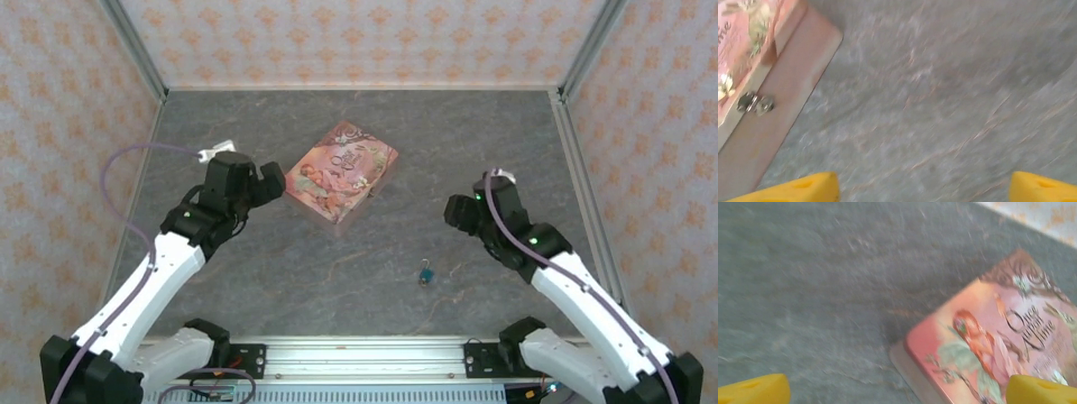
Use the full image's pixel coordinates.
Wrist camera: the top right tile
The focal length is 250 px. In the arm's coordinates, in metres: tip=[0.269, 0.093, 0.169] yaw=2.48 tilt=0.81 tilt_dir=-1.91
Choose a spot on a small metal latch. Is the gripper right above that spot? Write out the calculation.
Small metal latch: at (753, 104)
Where the gripper would land: (974, 174)
Error right in the picture: about -0.210 m
Error up in the picture: about 0.067 m
Picture right, in the arm's axes = (cos(yaw), sin(yaw)) = (cos(2.48), sin(2.48)) = (-0.789, 0.614)
Picture up, in the arm's axes = (-sin(yaw), cos(yaw)) = (-0.614, -0.789)
Move = error right * picture right + error up * picture up = -0.210 * (-0.789, 0.614) + 0.067 * (-0.614, -0.789) = (0.125, -0.182) m
New position = tip + move = (0.269, 0.093) + (0.125, -0.182) = (0.394, -0.089) m
Length of the move = sqrt(0.125^2 + (-0.182)^2) = 0.221 m
Lined up (within 0.02 m)? 0.221 >= 0.02, so no
